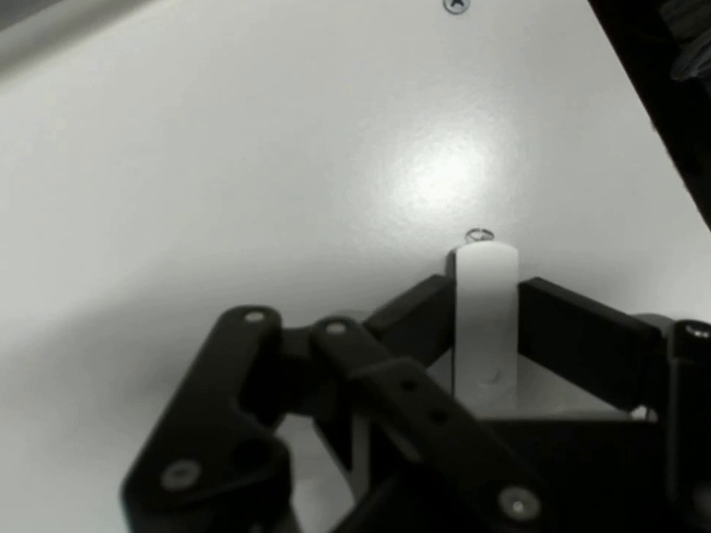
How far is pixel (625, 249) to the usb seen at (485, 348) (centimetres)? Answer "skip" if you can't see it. 5.7 cm
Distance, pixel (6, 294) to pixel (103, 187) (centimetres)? 4.8 cm
